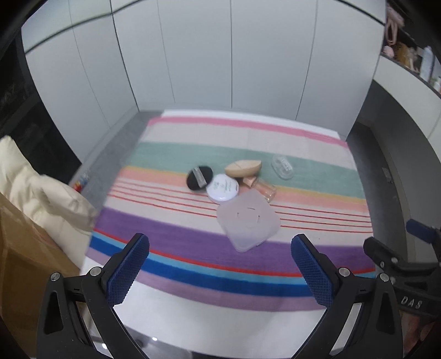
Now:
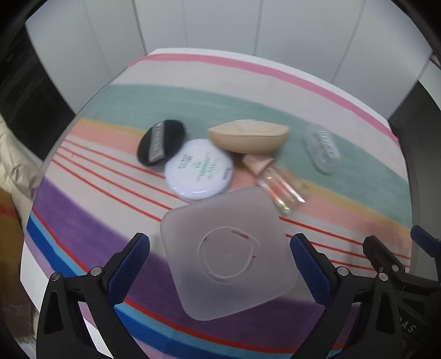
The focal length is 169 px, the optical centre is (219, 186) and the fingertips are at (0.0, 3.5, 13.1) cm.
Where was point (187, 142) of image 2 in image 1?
[214, 176]
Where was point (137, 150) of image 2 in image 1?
[186, 183]
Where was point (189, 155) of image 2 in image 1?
[217, 182]
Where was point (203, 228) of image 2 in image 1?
[235, 209]
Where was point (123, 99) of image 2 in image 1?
[160, 153]
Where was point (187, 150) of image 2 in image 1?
[215, 179]
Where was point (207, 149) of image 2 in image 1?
[225, 178]
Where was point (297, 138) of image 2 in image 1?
[268, 164]
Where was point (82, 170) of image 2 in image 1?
[148, 199]
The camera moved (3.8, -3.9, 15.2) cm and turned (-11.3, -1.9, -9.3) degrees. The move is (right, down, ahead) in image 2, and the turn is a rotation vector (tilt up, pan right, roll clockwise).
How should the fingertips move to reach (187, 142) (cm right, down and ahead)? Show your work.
In image 1: (214, 176)
Lens distortion: too large to triangulate
Depth by eye: about 14.1 cm
Right of the camera: about -2.8 cm
Down from the camera: about -3.8 cm
Offset = (right, down, depth) - fingertips = (-2.8, -3.8, 14.1) - (0.0, 3.5, 13.1) = (-2.8, -7.3, 1.0) cm
Would the fingertips close on that exact spot? no
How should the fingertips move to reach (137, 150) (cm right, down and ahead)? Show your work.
In image 1: (186, 183)
Lens distortion: too large to triangulate
Depth by eye: about 14.8 cm
Right of the camera: about -8.0 cm
Down from the camera: about -3.5 cm
Offset = (right, down, depth) - fingertips = (-8.0, -3.5, 14.8) - (0.0, 3.5, 13.1) = (-8.0, -7.0, 1.7) cm
Would the fingertips close on that exact spot? no
